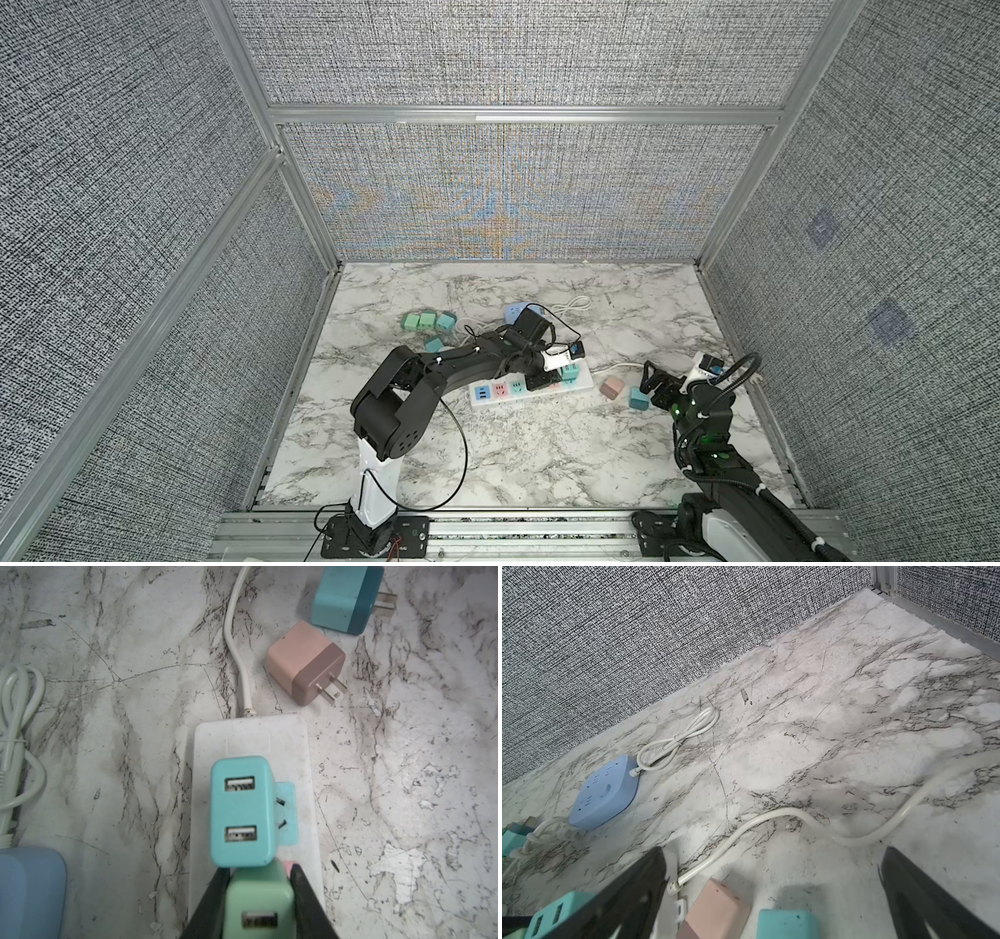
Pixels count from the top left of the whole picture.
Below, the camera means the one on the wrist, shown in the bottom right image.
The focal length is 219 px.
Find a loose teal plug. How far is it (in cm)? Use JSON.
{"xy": [787, 923], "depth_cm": 15.3}
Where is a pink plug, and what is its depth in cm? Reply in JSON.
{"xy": [714, 910], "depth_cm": 17.7}
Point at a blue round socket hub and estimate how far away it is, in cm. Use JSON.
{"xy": [606, 793], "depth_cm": 33.5}
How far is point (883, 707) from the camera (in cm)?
25.9
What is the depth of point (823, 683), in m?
0.329
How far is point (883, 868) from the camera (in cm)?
9.6
